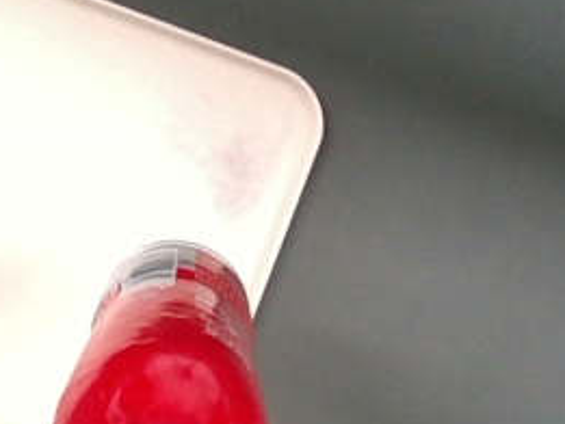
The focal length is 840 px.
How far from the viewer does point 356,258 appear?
521 mm

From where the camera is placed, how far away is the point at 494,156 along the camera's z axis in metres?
0.53

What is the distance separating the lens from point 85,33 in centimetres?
49.1

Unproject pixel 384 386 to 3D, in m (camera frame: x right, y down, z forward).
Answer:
(0.062, 0.109, 0.527)

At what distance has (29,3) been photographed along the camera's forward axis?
48.6 cm

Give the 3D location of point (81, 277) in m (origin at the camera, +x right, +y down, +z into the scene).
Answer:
(-0.123, 0.040, 0.498)

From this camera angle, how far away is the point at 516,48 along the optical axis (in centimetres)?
52.9

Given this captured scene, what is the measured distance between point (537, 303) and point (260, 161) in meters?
0.20

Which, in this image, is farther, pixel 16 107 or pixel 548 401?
pixel 548 401

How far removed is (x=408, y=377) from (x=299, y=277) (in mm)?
93

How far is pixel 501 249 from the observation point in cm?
53.4

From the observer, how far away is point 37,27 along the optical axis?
0.49 m

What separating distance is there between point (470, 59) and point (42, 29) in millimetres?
258

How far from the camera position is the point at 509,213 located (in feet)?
1.75

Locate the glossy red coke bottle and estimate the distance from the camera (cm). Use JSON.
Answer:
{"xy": [154, 414], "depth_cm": 15.2}

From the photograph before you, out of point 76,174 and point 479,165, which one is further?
point 479,165

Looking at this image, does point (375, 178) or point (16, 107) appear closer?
point (16, 107)

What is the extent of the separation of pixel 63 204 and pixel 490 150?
262mm
